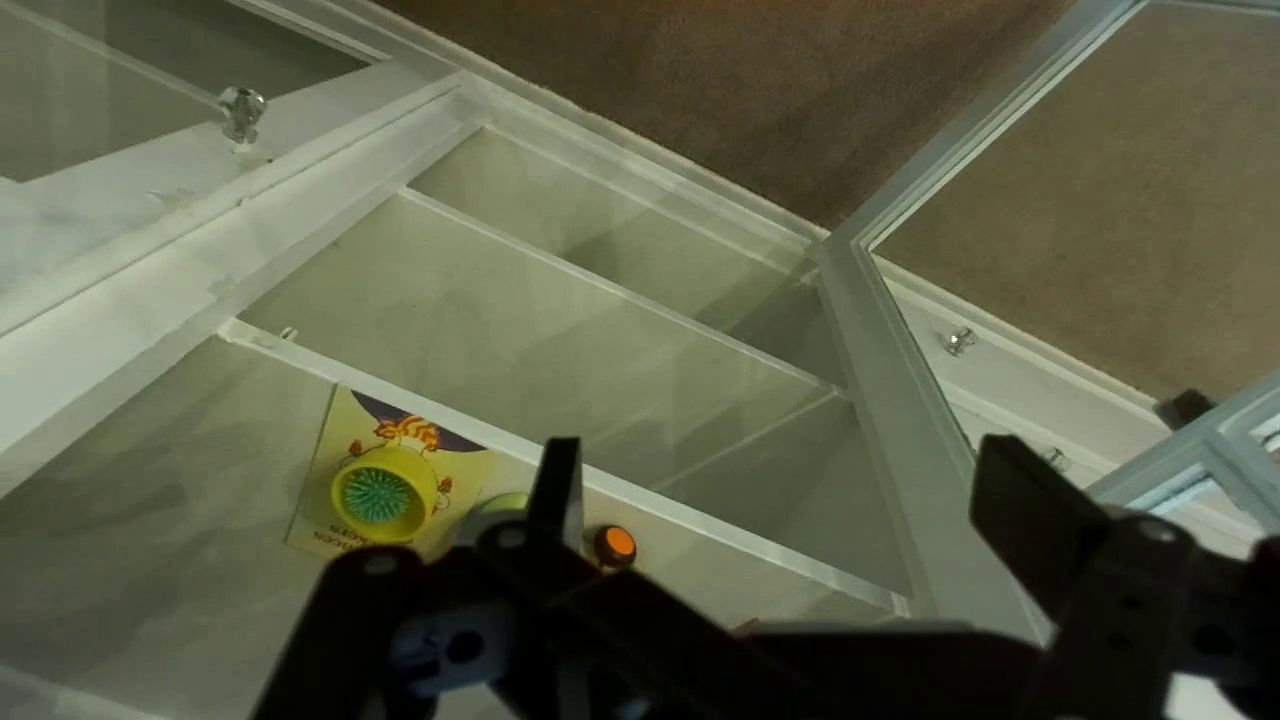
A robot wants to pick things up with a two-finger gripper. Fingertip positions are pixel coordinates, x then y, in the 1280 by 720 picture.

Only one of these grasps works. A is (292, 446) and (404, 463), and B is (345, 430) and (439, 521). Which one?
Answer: B

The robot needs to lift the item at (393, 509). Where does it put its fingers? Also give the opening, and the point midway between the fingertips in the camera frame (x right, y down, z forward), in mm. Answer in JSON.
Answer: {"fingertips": [[337, 442], [457, 502]], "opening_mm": 80, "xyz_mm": [-152, 67, 452]}

